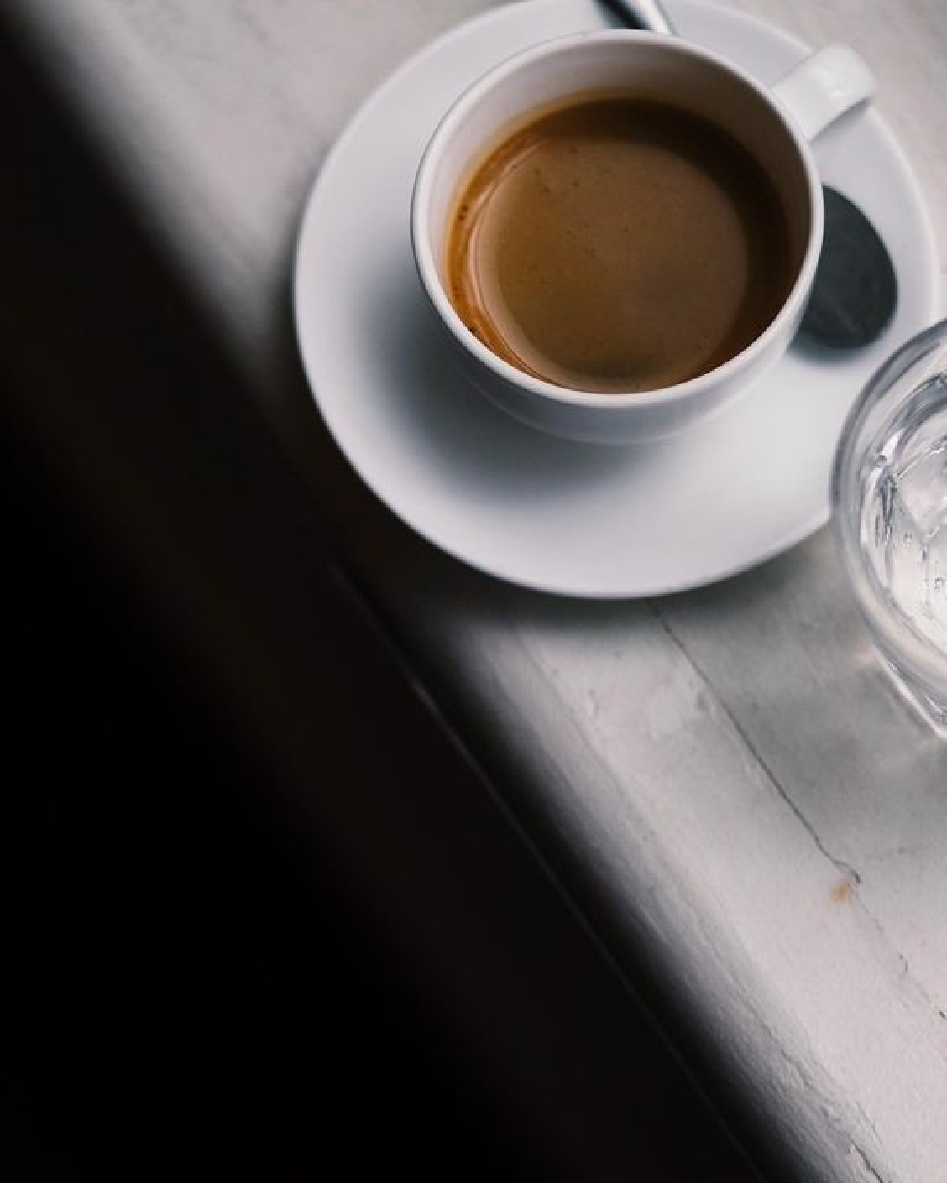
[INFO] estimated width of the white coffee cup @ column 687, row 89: 8.5 centimetres
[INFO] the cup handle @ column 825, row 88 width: 1.4 centimetres
